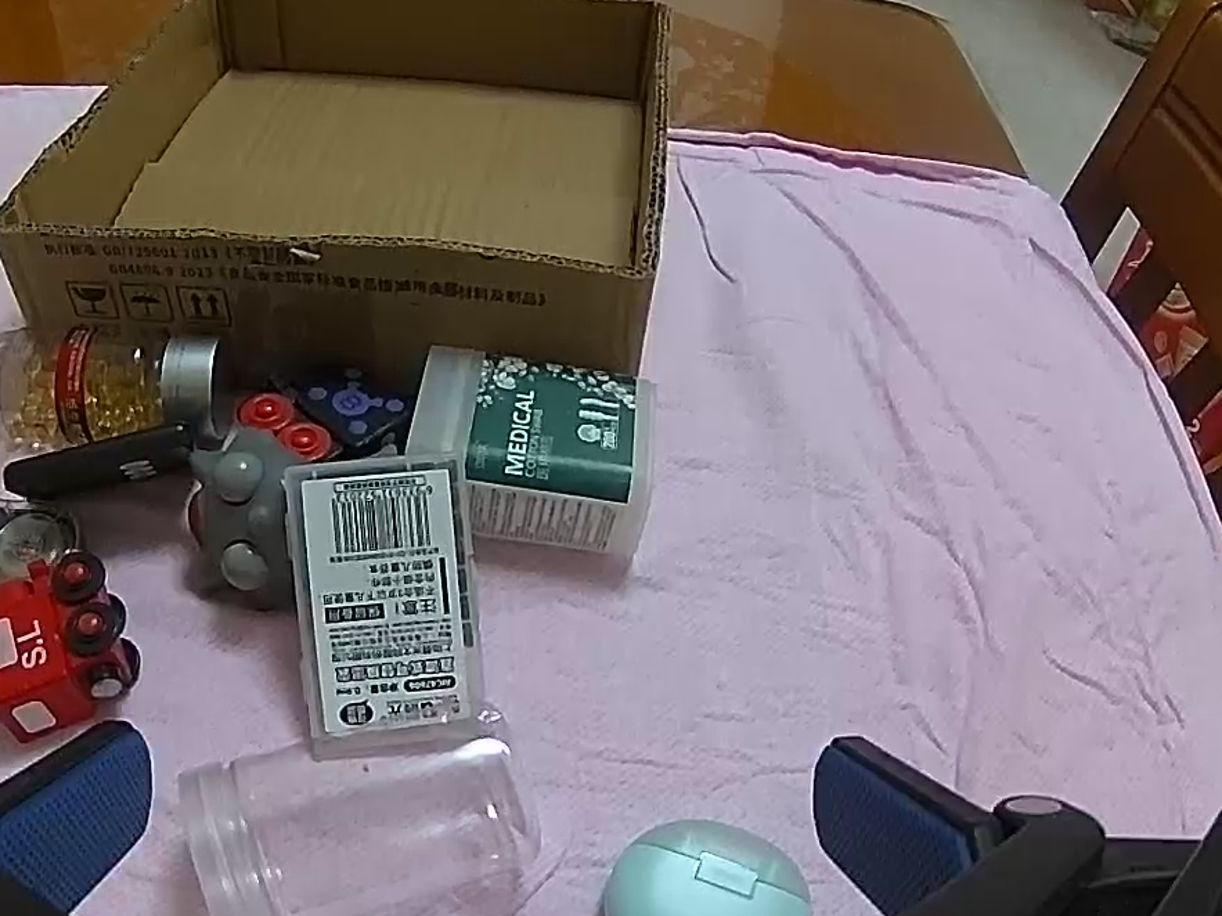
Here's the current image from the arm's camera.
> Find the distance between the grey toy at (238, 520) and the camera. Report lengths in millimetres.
319 millimetres from the camera.
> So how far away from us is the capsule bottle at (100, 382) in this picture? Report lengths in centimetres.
Maybe 35.4 centimetres.
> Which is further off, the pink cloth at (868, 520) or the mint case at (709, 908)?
The more distant is the pink cloth.
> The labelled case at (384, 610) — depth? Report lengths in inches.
Approximately 12.0 inches.
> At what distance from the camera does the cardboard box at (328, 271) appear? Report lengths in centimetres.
35.1 centimetres from the camera.
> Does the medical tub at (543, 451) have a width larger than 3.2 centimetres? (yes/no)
yes
